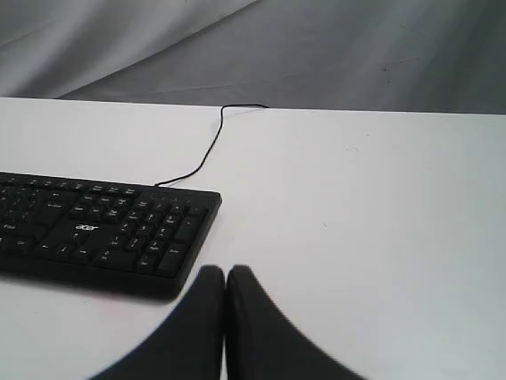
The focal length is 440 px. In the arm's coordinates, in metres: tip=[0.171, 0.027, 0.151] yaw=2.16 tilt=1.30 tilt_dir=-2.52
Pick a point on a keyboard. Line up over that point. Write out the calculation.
Keyboard: pixel (70, 228)
Spot straight below the gripper: below the image
Error right in the image: about -0.155 m
Error up in the image: about 0.245 m
Image right, in the arm's axes = (cos(yaw), sin(yaw)) = (cos(2.16), sin(2.16)) = (-0.556, 0.831)
Image up, in the arm's axes = (-sin(yaw), cos(yaw)) = (-0.831, -0.556)
Move = error right * image right + error up * image up = -0.155 * (-0.556, 0.831) + 0.245 * (-0.831, -0.556) = (-0.117, -0.265) m
Goal = tip + move = (0.171, 0.027) + (-0.117, -0.265) = (0.054, -0.238) m
Distance to move = sqrt((-0.117)^2 + (-0.265)^2) = 0.290 m
Lined up before moving (within 0.02 m)? 0.290 >= 0.02, so no
